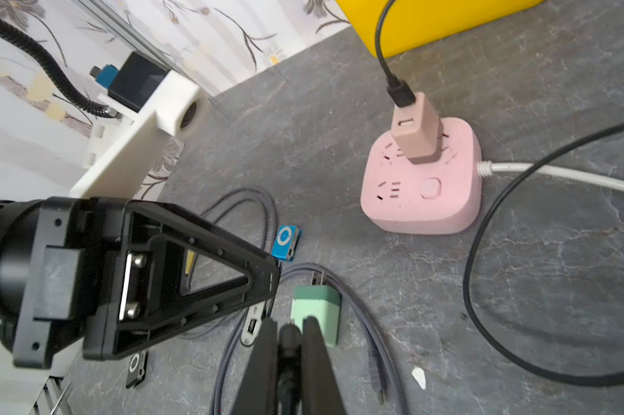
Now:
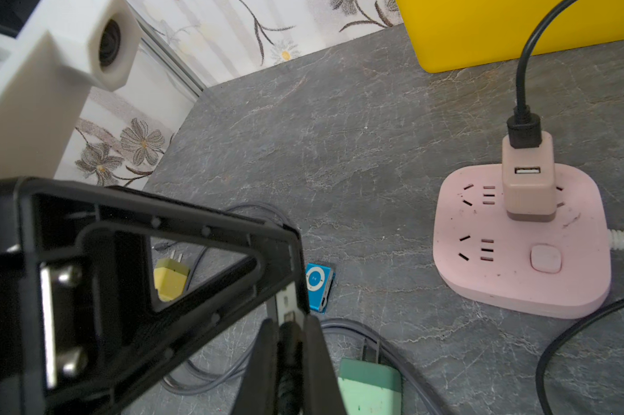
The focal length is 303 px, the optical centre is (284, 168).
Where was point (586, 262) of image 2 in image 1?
[455, 186]
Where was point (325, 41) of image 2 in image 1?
[305, 42]
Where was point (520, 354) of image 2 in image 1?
[421, 264]
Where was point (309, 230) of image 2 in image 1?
[285, 201]
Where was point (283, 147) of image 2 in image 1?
[268, 138]
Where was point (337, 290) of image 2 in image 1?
[302, 243]
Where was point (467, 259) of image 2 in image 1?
[381, 199]
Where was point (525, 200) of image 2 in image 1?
[408, 145]
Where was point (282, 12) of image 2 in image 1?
[265, 23]
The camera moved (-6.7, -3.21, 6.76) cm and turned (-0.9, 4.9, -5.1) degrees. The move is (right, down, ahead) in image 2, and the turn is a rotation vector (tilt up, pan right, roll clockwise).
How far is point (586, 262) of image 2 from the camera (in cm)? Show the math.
Match in image 1: (455, 186)
Lens distortion: small
With the camera's turn undone = (455, 186) rotated by (0.9, -4.9, 5.1) degrees = (420, 194)
Parallax in x = 420 - 586 = -166 px
Pixels from centre = 420 - 284 = 136 px
Depth = (focal length * move right - pixels from centre * move ahead) / parallax = (303 * (-6.7) - 136 * 6.76) / (-166) = (-2030.1 - 919.36) / (-166) = -2949.46 / (-166) = 17.8 cm
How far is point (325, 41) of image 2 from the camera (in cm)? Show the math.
Match in image 1: (305, 42)
Lens distortion: small, but non-square pixels can throw off triangulation
Depth by eye ~ 59.0 cm
